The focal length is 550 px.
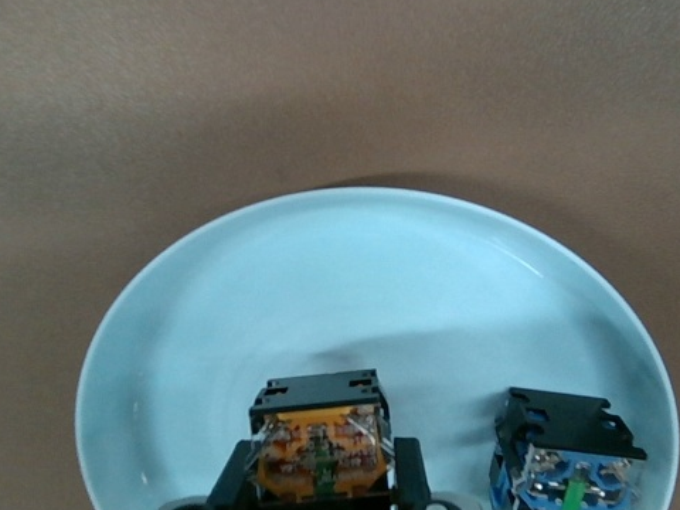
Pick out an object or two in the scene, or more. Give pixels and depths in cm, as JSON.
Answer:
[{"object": "green-capped switch", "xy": [568, 476], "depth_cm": 15.0}, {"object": "orange switch", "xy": [322, 438], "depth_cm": 13.5}]

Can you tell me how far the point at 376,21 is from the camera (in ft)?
0.47

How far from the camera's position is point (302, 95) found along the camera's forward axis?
15.0cm

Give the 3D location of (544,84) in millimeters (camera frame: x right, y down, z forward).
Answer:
(54, -45, 143)

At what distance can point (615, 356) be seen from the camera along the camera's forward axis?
0.16m

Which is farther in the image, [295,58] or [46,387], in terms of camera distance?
[46,387]

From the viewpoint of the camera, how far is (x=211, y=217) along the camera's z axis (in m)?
0.17

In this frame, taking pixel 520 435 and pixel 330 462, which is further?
pixel 520 435

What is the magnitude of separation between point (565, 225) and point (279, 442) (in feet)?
0.32

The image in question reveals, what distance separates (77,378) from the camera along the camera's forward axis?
19.0 centimetres

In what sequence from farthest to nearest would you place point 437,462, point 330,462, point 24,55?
point 437,462, point 24,55, point 330,462

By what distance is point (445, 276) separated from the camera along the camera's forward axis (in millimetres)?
159

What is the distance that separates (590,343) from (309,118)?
10.5 cm

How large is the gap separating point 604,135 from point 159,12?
0.404ft

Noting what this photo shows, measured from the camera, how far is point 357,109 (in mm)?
150

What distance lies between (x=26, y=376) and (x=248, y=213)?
0.361 feet

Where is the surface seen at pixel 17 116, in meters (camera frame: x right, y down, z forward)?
(-0.092, -0.040, 0.161)

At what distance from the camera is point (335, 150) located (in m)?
0.15
